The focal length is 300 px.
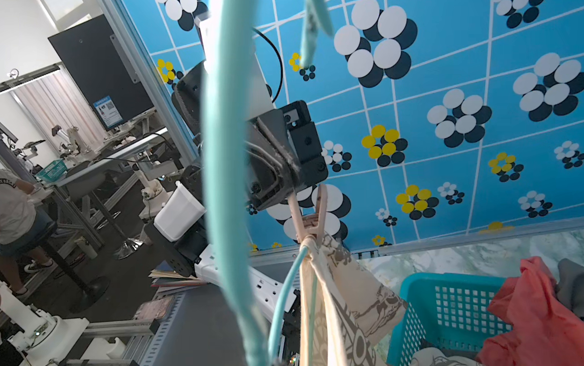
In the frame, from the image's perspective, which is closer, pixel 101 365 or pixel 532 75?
pixel 532 75

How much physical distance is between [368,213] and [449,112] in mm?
271

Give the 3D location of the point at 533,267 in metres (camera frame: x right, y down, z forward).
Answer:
(0.341, 0.116, 0.476)

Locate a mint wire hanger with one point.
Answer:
(221, 132)

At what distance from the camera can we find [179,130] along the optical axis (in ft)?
2.34

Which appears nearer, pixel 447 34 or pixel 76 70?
pixel 447 34

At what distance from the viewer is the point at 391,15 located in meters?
0.59

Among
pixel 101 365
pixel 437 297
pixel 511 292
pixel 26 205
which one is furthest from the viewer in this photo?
pixel 26 205

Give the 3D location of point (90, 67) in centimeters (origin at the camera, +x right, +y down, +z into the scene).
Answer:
(-48.9, -26.1, 70.0)

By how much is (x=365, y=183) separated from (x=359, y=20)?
1.065 feet

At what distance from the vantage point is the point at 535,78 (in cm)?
61.9

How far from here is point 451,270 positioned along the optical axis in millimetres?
666

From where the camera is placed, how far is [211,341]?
666mm

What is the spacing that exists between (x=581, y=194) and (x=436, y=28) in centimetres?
46.2

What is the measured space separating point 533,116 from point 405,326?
0.46 m

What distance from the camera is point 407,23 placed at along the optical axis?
59.4cm

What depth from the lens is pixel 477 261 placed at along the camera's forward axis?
2.179ft

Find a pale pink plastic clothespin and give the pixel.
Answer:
(309,221)

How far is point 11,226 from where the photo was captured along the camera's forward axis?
1803mm
